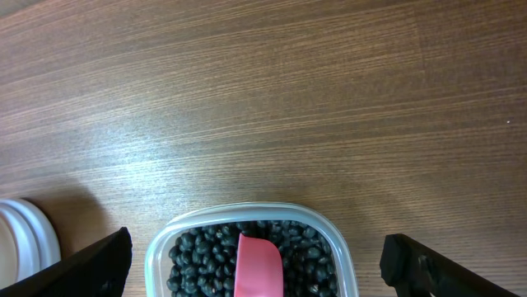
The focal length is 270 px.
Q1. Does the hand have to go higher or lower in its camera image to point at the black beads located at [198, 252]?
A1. Down

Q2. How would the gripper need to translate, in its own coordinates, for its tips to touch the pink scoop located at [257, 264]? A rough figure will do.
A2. 0 inches left; 3 inches down; 3 inches forward

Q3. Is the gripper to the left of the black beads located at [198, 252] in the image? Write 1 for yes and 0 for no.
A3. 0

